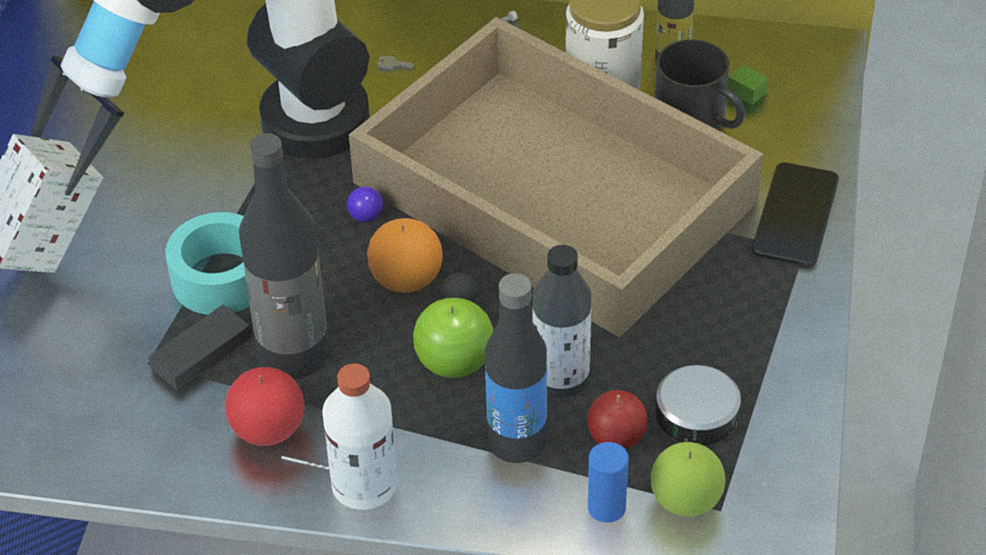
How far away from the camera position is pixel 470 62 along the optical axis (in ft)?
7.80

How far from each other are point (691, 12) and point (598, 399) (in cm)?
58.5

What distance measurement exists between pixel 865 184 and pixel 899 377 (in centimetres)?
44.6

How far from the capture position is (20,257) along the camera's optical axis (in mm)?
2162

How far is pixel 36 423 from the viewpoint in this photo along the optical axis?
2.09 metres

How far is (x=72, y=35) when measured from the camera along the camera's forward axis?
2510 mm

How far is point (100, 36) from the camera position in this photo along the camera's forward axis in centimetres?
209.3

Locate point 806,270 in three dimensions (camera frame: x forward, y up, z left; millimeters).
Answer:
(2218, 8, -342)

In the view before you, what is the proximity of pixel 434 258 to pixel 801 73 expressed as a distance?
21.97 inches

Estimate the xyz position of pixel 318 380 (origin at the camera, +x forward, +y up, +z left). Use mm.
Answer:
(2121, -108, 182)

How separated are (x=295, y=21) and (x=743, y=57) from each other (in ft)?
1.87

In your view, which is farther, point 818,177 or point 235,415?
point 818,177

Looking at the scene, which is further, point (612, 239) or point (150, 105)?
point (150, 105)

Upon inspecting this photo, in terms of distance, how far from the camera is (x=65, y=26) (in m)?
2.52

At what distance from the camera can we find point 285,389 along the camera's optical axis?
2.03 m

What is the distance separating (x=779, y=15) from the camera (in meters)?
2.59

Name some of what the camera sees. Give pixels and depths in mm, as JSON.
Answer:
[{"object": "ball", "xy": [460, 287], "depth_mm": 2158}]

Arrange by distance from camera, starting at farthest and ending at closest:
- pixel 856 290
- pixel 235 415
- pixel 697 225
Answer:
1. pixel 856 290
2. pixel 697 225
3. pixel 235 415
